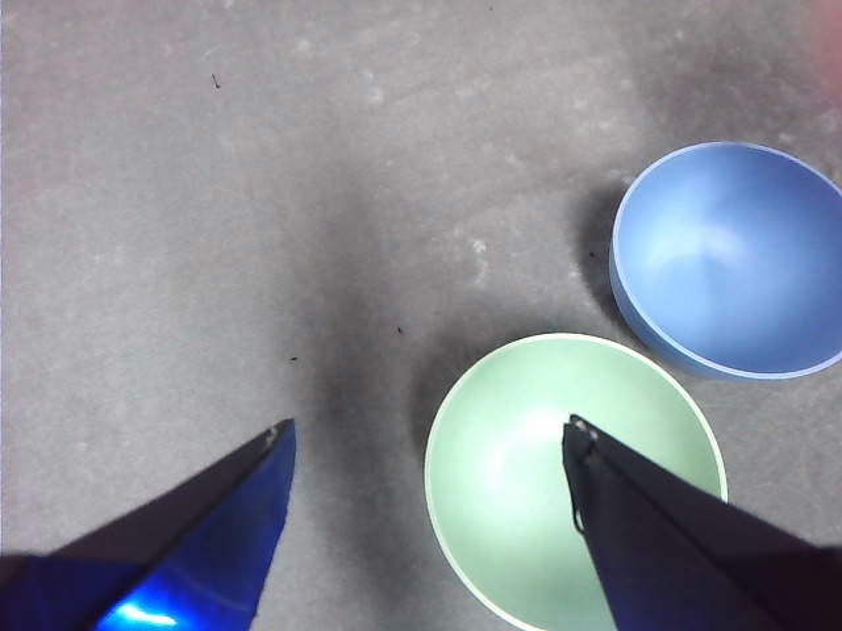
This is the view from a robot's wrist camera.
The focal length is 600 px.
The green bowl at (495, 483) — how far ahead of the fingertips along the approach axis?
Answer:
7.4 inches
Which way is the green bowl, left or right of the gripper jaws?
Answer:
Right
